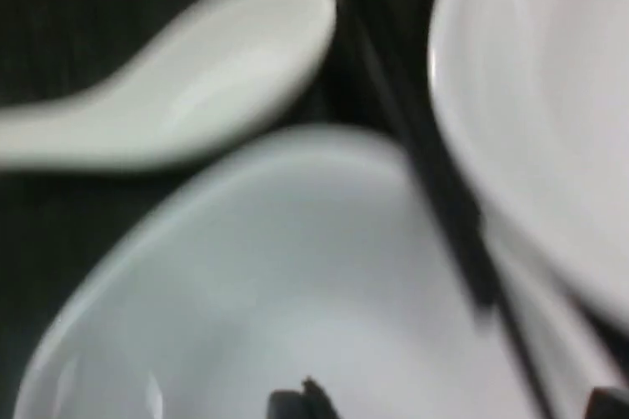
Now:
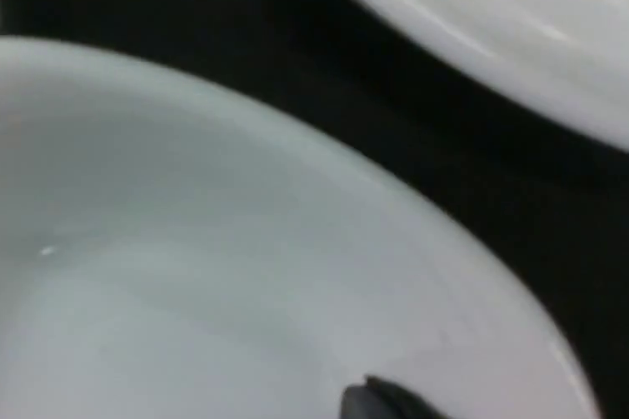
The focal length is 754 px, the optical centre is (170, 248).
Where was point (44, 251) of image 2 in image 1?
[238, 291]
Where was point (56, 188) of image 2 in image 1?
[263, 250]
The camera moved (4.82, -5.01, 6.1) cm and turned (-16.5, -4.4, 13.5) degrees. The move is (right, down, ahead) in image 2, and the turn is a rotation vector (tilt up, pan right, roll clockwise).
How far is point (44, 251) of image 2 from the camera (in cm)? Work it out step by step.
Match in image 1: (238, 291)
Lens distortion: small
With the camera's turn undone = (238, 291) rotated by (16.5, 4.4, -13.5) degrees = (282, 47)
Disparity in x = 282 - 44 = 238 px
Pixels from centre = 282 - 170 = 112 px
Depth = (focal length × move right - pixels from centre × move ahead) / disparity = (754 × 4.82 - 112 × 6.1) / 238 = (3634.28 - 683.2) / 238 = 2951.08 / 238 = 12.4 cm
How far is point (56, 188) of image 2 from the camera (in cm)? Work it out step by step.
Match in image 1: (263, 250)
Lens distortion: small
With the camera's turn undone = (263, 250) rotated by (16.5, 4.4, -13.5) degrees = (299, -3)
Disparity in x = 299 - 56 = 243 px
Pixels from centre = 299 - 170 = 129 px
Depth = (focal length × move right - pixels from centre × move ahead) / disparity = (754 × 4.82 - 129 × 6.1) / 243 = (3634.28 - 786.9) / 243 = 2847.38 / 243 = 11.7 cm
